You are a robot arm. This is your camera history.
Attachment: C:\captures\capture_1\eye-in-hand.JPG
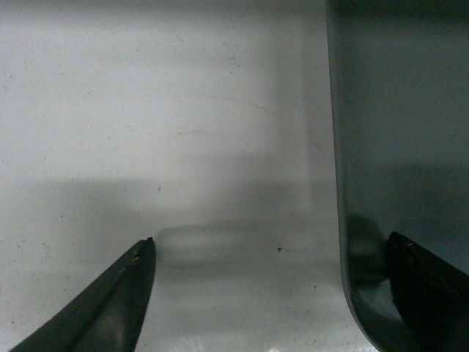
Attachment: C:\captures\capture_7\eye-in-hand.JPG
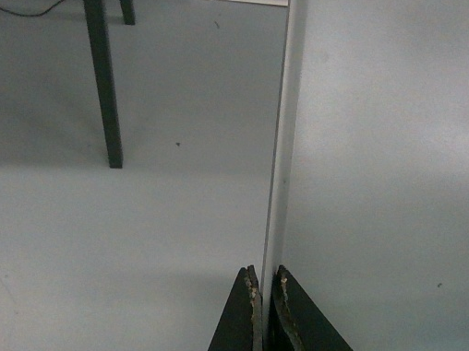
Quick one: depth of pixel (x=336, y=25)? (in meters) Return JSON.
{"estimate_m": 0.112}
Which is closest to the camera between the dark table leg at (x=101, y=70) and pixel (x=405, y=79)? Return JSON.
{"estimate": "pixel (x=405, y=79)"}
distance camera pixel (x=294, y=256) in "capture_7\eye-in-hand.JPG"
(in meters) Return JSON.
{"estimate_m": 0.106}
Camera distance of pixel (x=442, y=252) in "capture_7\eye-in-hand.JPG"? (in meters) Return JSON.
{"estimate_m": 0.109}
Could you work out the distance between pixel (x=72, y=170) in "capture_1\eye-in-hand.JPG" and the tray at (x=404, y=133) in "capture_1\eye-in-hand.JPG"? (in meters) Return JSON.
{"estimate_m": 0.122}
